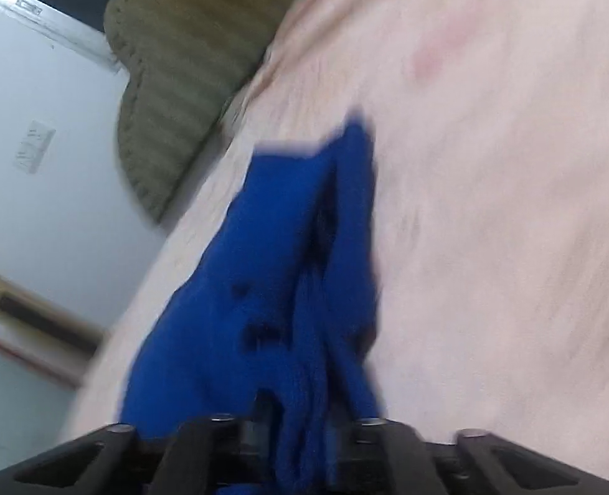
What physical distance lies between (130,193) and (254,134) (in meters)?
1.045

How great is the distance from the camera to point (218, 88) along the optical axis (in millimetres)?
1472

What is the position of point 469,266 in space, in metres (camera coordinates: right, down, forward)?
(0.051, 0.005, 0.138)

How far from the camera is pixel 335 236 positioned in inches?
7.93

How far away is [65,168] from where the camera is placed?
145.6 centimetres

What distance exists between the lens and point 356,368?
141mm

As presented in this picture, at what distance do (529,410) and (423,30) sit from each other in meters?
0.257

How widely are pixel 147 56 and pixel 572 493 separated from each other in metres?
1.597

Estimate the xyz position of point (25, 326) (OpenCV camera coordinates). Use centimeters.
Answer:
(-92.0, 24.1, 130.3)

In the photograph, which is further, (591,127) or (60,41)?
(60,41)

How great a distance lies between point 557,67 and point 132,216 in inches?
62.07

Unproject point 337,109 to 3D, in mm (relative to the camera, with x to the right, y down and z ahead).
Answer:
(25, -106, 341)

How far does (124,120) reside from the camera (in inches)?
56.53

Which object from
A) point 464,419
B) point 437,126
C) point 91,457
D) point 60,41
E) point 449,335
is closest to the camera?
point 91,457

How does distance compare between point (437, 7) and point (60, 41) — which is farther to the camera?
point (60, 41)

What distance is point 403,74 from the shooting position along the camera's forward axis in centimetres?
26.7

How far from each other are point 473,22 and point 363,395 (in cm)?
20.0

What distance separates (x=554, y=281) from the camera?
0.346 feet

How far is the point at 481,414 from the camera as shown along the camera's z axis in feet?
0.346

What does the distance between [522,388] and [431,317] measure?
0.047 metres

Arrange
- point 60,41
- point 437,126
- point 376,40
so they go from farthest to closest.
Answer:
point 60,41 > point 376,40 > point 437,126

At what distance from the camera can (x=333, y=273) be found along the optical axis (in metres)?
0.186

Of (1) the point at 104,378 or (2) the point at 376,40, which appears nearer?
(2) the point at 376,40
